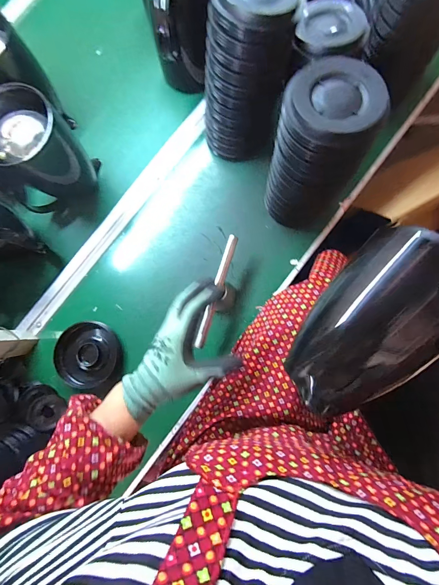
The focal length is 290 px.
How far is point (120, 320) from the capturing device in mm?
565

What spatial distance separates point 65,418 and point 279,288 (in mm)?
397

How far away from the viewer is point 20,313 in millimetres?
603

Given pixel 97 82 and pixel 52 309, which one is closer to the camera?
pixel 52 309

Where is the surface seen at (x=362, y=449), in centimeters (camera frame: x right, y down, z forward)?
(20.6, 22.6, 41.5)

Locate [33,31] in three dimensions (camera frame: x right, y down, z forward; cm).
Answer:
(-40.5, -56.8, 62.8)

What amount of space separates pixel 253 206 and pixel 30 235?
0.456 m

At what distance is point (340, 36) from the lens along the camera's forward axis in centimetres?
44.3

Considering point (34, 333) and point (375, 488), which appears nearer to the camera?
point (375, 488)

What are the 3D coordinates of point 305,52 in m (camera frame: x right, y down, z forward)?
(0.133, -0.374, 0.449)

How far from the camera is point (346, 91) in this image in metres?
0.346

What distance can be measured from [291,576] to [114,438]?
0.211m

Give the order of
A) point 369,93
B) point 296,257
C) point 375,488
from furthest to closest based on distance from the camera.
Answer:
point 296,257, point 369,93, point 375,488

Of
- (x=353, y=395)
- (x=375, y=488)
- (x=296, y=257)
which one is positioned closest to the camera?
(x=375, y=488)

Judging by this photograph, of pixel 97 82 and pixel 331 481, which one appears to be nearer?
pixel 331 481

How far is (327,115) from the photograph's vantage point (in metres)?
0.339

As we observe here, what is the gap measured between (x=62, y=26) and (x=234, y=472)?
0.925 meters

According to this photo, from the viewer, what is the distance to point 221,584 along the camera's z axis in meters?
0.178

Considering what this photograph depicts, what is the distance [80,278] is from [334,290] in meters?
0.485

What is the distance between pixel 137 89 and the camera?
2.193ft

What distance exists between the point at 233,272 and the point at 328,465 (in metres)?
0.360

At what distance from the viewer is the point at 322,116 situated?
0.338 m

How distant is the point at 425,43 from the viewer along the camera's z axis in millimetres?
494
